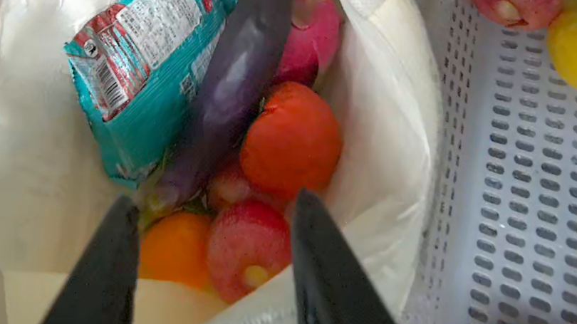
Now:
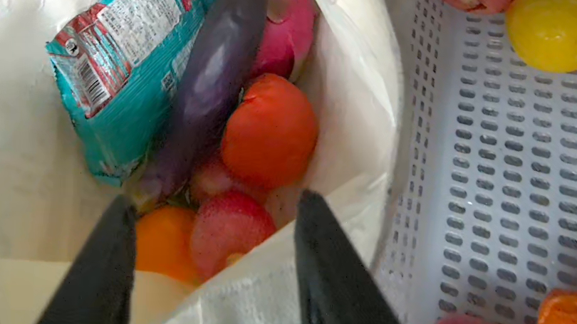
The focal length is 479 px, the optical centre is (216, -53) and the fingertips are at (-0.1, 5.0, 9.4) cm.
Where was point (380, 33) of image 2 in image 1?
[417, 54]
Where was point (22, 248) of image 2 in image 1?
[37, 251]
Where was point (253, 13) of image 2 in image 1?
[277, 20]
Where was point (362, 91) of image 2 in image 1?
[393, 110]
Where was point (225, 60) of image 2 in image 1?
[247, 67]
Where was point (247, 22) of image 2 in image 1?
[271, 29]
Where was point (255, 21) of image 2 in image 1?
[279, 27]
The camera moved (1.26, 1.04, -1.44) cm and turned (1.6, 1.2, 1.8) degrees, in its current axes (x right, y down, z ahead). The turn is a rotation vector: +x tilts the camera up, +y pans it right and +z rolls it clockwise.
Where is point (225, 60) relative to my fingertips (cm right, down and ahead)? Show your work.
Same point in image 1: (247, 67)
Lens distortion: small
Corrected for the turn = (247, 67) rotated by (-1.6, -1.2, -1.8) degrees = (241, 80)
Shift in y = 80 - 60 = 20 px
Pixels from centre = 80 - (-53) = 133 px
Depth = (focal length * move down - pixels from centre * move ahead) / shift = (479 * 1.04 - 133 * (-1.44)) / 20 = (498.16 - (-191.52)) / 20 = 689.68 / 20 = 34.5 cm
Right of the camera ~ 0.7 cm
Down from the camera ~ 7.6 cm
From the fingertips = (right, down, depth) - fingertips = (0.7, 7.6, 34.5) - (-0.1, 5.0, 9.4) = (0.8, 2.6, 25.1) cm
Between the fingers? no
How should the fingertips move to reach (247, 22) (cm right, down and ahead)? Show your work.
Same point in image 1: (271, 29)
Lens distortion: small
Corrected for the turn = (271, 29) rotated by (-1.6, -1.2, -1.8) degrees = (264, 41)
Shift in y = 41 - 22 = 19 px
Pixels from centre = 41 - (-53) = 94 px
Depth = (focal length * move down - pixels from centre * move ahead) / shift = (479 * 1.04 - 94 * (-1.44)) / 19 = (498.16 - (-135.36)) / 19 = 633.52 / 19 = 33.3 cm
Right of the camera ~ 2.2 cm
Down from the camera ~ 4.9 cm
From the fingertips = (right, down, depth) - fingertips = (2.2, 4.9, 33.3) - (-0.1, 5.0, 9.4) = (2.3, -0.1, 23.9) cm
Between the fingers? no
